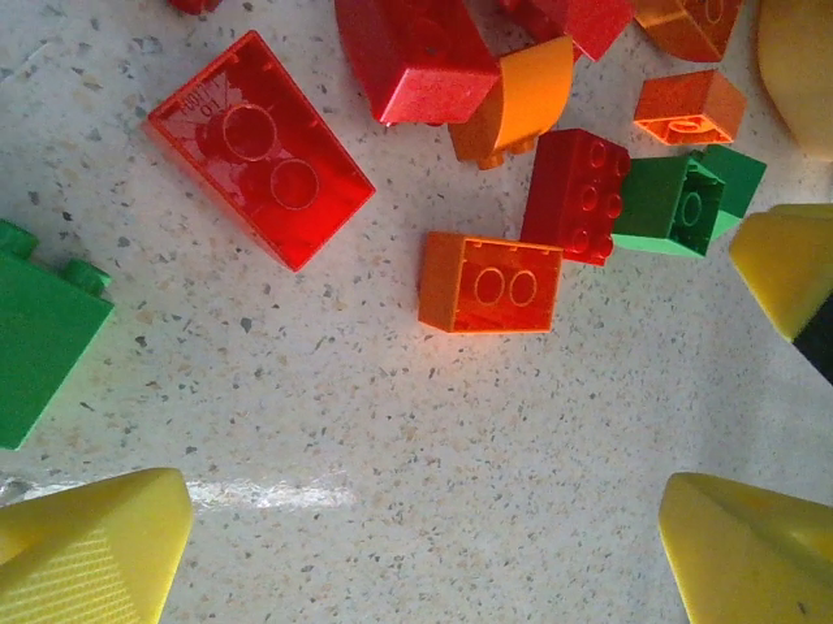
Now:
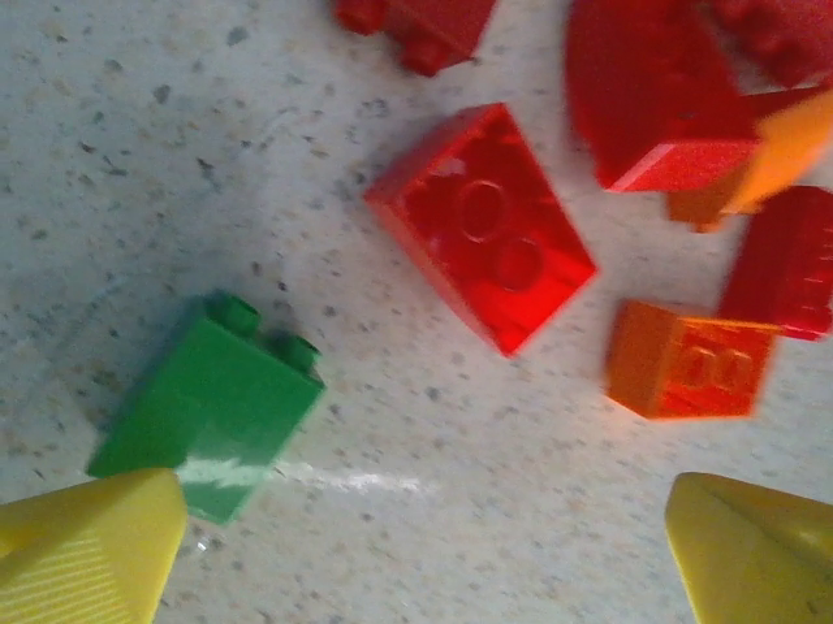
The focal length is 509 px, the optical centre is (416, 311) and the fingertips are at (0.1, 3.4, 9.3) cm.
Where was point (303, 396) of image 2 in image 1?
[92, 315]
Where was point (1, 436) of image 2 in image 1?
out of view
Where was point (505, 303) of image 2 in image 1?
[286, 219]
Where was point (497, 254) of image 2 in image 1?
[273, 174]
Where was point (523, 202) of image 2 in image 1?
[292, 125]
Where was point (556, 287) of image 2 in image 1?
[337, 207]
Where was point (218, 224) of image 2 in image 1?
out of view
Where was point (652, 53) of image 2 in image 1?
[405, 2]
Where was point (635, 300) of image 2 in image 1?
[434, 231]
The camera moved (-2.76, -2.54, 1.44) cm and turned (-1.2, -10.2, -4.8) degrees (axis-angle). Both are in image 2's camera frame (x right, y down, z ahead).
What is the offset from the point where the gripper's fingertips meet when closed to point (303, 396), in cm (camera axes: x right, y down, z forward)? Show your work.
Same point in image 1: (92, 315)
Lens distortion: small
Corrected for the turn = (92, 315) rotated by (1.2, 10.2, 4.8) degrees = (208, 283)
Parallax in y = 283 - 396 = -113 px
Pixels from centre = 283 - 311 = -28 px
Depth = (focal length * move down - pixels from centre * move ahead) / parallax = (509 * (-2.54) - (-28) * 1.44) / (-113) = (-1292.86 - (-40.32)) / (-113) = -1252.54 / (-113) = 11.1 cm
Right of the camera = (x - centre x) * depth / focal length = (303 - 416) * 11.1 / 509 = -2.5 cm
Down from the camera = (y - centre y) * depth / focal length = (396 - 311) * 11.1 / 509 = 1.9 cm
Offset = (right, down, depth) - fingertips = (-2.5, 1.9, 11.1) - (0.1, 3.4, 9.3) = (-2.6, -1.5, 1.8) cm
Between the fingers? no
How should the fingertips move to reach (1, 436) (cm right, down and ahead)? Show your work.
Same point in image 1: out of view, so can't triangulate
Depth ~ 10.2 cm
Right of the camera = (x - centre x) * depth / focal length = (1 - 416) * 10.2 / 509 = -8.3 cm
Down from the camera = (y - centre y) * depth / focal length = (436 - 311) * 10.2 / 509 = 2.5 cm
Offset = (right, down, depth) - fingertips = (-8.3, 2.5, 10.2) - (0.1, 3.4, 9.3) = (-8.4, -0.9, 0.9) cm
Between the fingers? no
